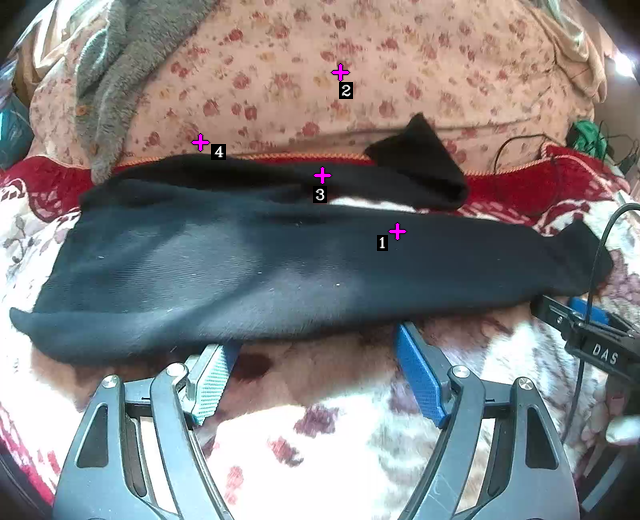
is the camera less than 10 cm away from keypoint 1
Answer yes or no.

No.

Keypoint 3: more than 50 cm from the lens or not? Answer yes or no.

No.

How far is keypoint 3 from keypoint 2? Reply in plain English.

Estimated: 20.2 cm.

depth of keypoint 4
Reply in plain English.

Its depth is about 31.4 cm.

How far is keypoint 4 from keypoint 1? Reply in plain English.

I get 31.8 cm.

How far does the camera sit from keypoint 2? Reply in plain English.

28.5 cm.

